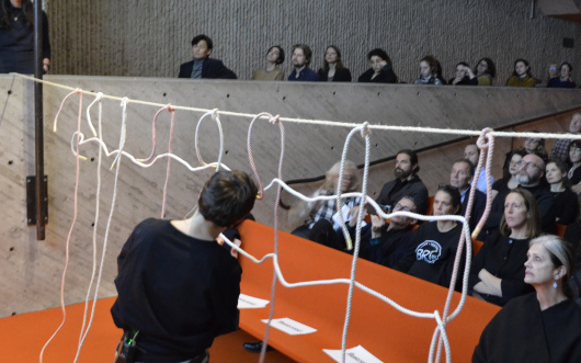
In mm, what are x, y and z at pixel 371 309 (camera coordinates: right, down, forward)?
(419, 664, 3575)

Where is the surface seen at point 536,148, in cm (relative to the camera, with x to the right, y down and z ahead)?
(217, -29, 591)

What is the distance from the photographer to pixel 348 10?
8.67m

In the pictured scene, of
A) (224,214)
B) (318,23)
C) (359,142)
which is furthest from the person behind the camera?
(318,23)

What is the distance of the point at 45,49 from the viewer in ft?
17.1

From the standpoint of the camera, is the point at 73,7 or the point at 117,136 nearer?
the point at 117,136

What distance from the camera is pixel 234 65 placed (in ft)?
25.8

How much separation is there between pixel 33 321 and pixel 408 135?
405cm

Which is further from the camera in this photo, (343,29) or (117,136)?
(343,29)

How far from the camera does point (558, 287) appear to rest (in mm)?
2584

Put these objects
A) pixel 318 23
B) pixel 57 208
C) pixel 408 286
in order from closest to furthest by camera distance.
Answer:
1. pixel 408 286
2. pixel 57 208
3. pixel 318 23

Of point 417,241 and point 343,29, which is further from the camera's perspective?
point 343,29

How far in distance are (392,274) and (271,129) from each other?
2712 mm

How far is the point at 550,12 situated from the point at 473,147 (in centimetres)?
613

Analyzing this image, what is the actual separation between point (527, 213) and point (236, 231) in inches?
74.6

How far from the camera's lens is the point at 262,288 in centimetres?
442

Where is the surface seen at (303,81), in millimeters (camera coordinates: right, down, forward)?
(115, -903, 6189)

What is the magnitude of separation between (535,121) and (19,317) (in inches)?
242

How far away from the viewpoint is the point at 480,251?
373 centimetres

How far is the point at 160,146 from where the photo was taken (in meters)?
5.32

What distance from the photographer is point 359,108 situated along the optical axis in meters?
6.51

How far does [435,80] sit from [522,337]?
16.9 feet

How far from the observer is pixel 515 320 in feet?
8.62
